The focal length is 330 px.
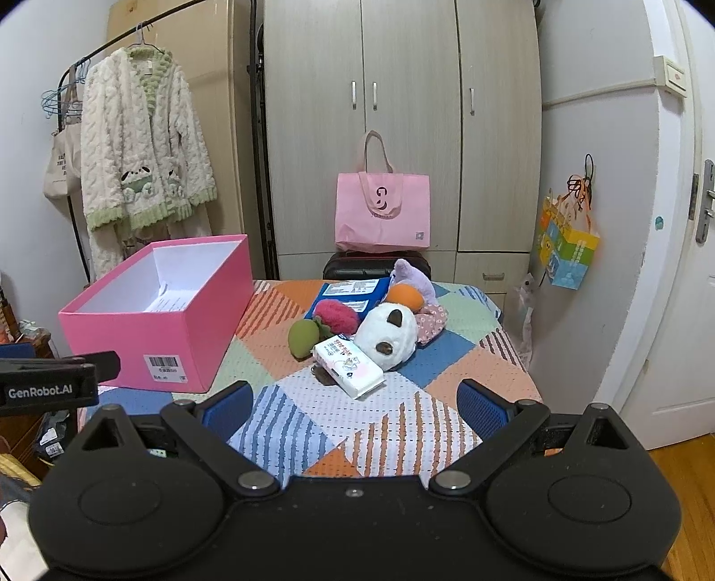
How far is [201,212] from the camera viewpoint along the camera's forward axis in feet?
4.054

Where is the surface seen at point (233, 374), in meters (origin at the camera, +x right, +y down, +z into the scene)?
(-0.151, 0.081, 0.394)

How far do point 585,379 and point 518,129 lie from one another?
3.077 ft

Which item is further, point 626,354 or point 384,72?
point 384,72

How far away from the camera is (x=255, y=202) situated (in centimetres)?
139.0

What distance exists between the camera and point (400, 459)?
288 mm

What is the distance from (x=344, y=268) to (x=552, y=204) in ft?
2.408

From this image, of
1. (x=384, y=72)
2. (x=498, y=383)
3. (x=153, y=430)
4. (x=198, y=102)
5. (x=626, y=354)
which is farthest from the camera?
(x=198, y=102)

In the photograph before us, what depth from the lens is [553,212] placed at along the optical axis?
898 mm

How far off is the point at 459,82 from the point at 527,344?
1080 mm

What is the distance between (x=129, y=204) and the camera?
834 mm

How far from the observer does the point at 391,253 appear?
1148mm

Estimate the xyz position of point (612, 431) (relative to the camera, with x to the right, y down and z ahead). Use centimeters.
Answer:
(7.1, 3.3, 6.6)

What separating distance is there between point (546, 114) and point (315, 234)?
108.4 cm

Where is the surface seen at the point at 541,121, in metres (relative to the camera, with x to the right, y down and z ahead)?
(0.747, -0.749, 1.013)

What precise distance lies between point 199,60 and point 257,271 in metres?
1.014

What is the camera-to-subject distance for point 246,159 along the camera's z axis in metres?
1.264

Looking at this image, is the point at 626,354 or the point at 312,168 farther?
the point at 312,168

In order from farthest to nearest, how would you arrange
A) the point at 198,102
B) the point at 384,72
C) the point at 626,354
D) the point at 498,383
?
1. the point at 198,102
2. the point at 384,72
3. the point at 626,354
4. the point at 498,383

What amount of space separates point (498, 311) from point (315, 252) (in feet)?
2.510

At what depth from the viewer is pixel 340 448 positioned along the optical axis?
0.978 feet

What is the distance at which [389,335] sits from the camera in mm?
373

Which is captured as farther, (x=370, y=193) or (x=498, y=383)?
(x=370, y=193)
